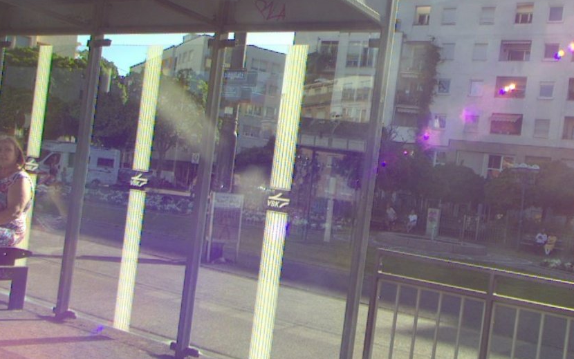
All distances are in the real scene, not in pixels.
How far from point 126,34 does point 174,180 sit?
251 feet

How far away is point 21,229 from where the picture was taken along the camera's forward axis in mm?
5702

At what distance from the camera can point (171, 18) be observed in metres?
5.18

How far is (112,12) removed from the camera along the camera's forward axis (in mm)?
5557

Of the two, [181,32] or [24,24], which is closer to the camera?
[181,32]

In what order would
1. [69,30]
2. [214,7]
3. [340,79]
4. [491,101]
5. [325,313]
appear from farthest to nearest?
[340,79] → [491,101] → [325,313] → [69,30] → [214,7]

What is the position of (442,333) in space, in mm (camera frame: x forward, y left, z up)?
(8312, -1942, -1837)

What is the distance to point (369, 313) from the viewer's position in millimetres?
9192

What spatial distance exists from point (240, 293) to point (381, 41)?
5721mm

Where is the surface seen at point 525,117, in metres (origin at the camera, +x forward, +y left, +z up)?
(51.49, -18.38, 4.55)

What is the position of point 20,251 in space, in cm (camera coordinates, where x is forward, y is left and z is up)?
(587, 222, -58)

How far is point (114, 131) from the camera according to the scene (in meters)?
47.3

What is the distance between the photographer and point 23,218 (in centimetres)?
574

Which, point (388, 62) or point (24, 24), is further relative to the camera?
point (24, 24)

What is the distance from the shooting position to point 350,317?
8436 mm

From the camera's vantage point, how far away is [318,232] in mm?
22927

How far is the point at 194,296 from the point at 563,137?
4740 cm

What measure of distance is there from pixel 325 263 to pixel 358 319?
5755 mm

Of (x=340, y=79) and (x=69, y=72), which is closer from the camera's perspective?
(x=69, y=72)

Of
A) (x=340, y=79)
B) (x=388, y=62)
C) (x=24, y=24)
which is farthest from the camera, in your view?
(x=340, y=79)

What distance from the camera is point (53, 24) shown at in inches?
235

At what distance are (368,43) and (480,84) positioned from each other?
5254 cm

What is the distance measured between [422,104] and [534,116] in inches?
363
